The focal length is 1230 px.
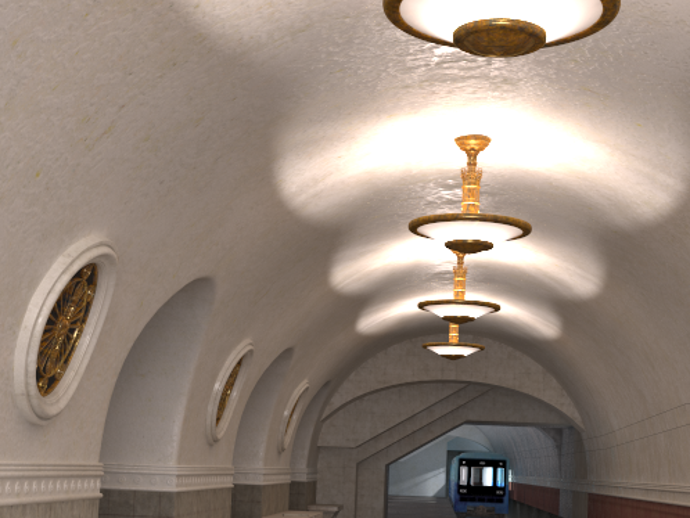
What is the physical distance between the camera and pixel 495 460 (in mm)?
48352

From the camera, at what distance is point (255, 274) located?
11843 millimetres

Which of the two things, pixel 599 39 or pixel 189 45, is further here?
pixel 599 39

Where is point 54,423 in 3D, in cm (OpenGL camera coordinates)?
(-189, -107, -797)

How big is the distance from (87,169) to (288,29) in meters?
1.39

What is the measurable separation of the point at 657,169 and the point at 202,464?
19.9 feet

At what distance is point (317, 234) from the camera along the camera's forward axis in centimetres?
1222

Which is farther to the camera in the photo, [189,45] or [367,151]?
[367,151]

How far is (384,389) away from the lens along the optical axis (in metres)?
25.0

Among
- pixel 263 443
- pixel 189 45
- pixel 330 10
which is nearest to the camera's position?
pixel 189 45

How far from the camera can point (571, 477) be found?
2762cm

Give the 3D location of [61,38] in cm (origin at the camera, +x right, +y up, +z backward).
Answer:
(-127, 99, -563)

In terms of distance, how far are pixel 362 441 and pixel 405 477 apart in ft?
121

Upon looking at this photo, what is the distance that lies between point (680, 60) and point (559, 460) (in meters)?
23.8

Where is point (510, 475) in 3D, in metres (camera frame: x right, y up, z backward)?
(6.79, -8.88, -49.79)

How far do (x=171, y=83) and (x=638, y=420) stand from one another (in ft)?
41.0

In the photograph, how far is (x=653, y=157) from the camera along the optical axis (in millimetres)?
9356

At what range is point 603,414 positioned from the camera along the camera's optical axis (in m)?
20.9

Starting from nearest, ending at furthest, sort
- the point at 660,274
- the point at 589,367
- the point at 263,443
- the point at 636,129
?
1. the point at 636,129
2. the point at 660,274
3. the point at 263,443
4. the point at 589,367

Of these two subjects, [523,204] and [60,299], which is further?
[523,204]

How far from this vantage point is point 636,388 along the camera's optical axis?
1693 centimetres

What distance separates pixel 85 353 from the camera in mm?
8086

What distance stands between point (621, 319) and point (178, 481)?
6165 millimetres
